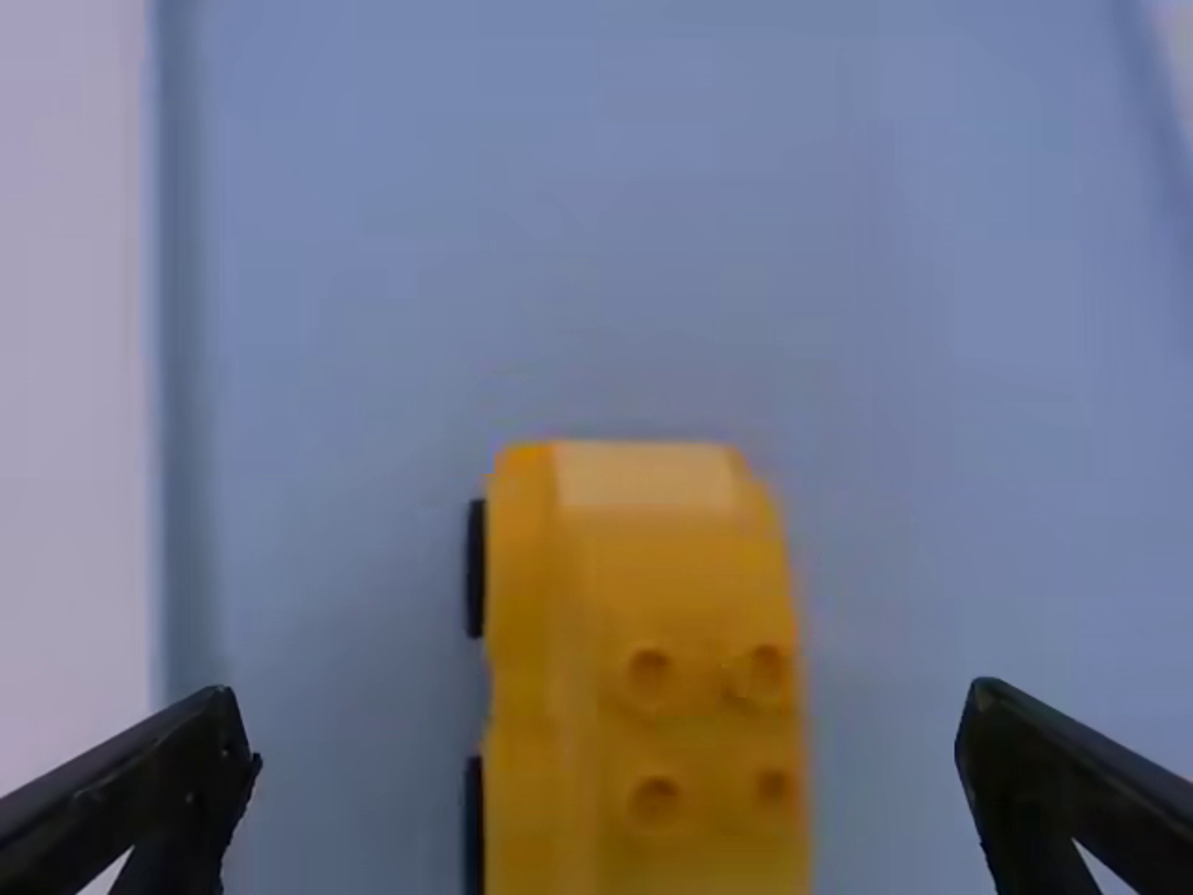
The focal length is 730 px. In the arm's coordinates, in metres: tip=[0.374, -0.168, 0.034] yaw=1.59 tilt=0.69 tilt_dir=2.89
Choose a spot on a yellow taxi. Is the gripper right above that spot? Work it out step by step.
Yellow taxi: at (644, 692)
Where the gripper would land: (576, 706)
Offset right in the image: about 0.011 m
Offset up in the image: about 0.002 m
Image right, in the arm's axes = (cos(yaw), sin(yaw)) = (cos(1.59), sin(1.59)) = (-0.019, 1.000)
Image up, in the arm's axes = (-sin(yaw), cos(yaw)) = (-1.000, -0.019)
Move = offset right * image right + offset up * image up = 0.011 * (-0.019, 1.000) + 0.002 * (-1.000, -0.019) = (-0.002, 0.011) m
Goal = tip + move = (0.374, -0.168) + (-0.002, 0.011) = (0.372, -0.157) m
Length of the move = sqrt((-0.002)^2 + 0.011^2) = 0.011 m
Lined up (within 0.02 m)? 0.011 < 0.02, so yes
